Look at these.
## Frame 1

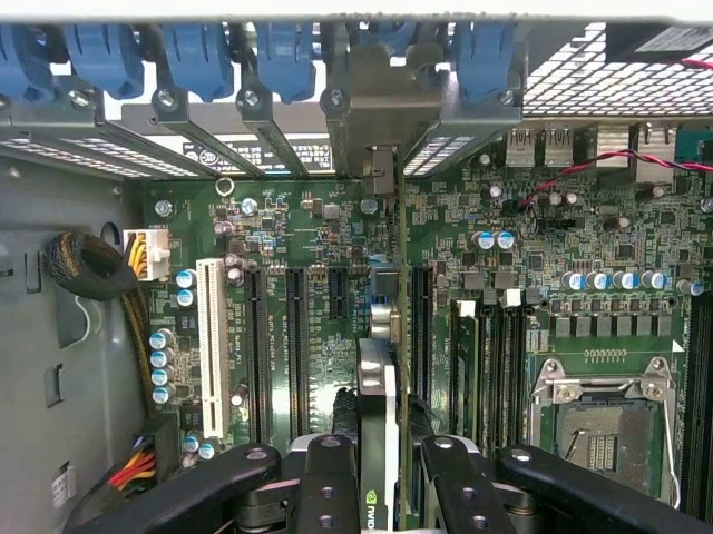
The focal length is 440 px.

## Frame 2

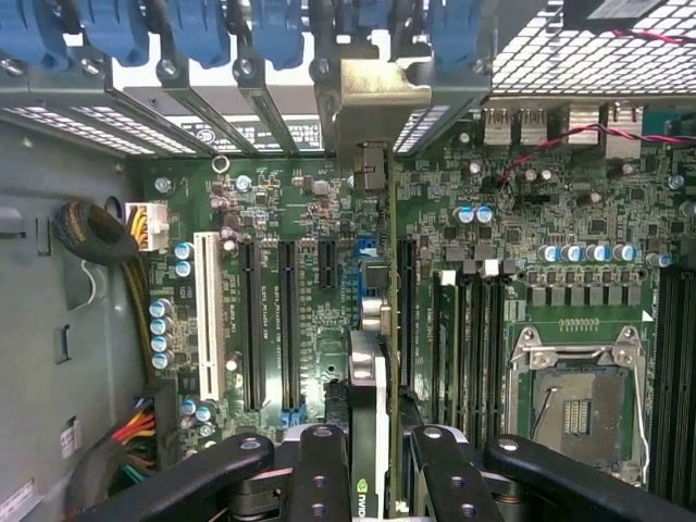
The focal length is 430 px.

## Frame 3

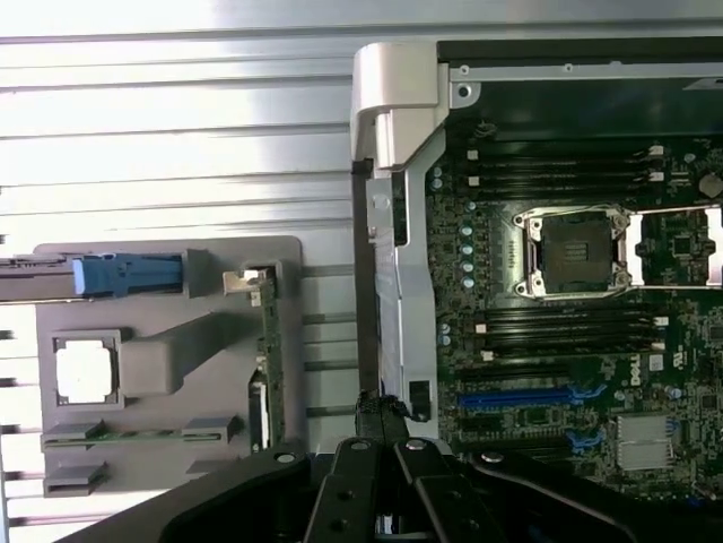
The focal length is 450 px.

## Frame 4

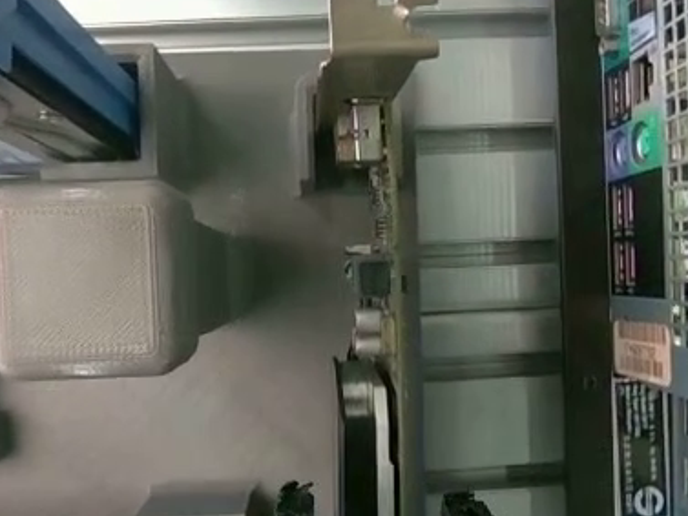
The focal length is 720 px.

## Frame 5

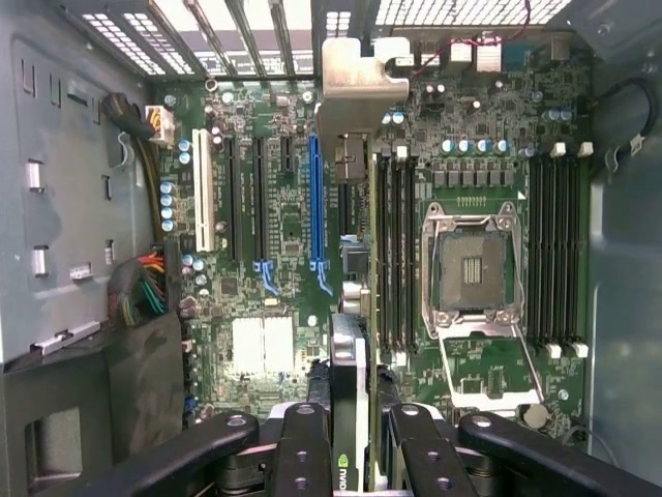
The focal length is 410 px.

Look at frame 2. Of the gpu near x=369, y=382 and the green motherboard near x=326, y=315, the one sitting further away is the green motherboard.
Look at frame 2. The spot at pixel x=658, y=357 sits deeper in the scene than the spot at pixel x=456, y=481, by 15cm.
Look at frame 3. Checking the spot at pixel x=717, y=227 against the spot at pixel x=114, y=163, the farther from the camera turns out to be the spot at pixel x=114, y=163.
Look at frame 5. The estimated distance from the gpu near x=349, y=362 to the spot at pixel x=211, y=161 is 22cm.
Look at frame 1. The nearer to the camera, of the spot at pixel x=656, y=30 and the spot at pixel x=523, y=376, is the spot at pixel x=656, y=30.
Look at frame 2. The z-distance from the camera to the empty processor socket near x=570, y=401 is 23cm.
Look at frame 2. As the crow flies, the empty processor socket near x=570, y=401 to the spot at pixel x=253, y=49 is 23cm.
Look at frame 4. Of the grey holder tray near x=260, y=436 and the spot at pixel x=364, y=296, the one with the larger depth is the grey holder tray near x=260, y=436.
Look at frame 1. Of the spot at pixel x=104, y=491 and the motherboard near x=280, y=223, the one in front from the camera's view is the spot at pixel x=104, y=491.
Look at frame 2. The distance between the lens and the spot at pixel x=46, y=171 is 16cm.
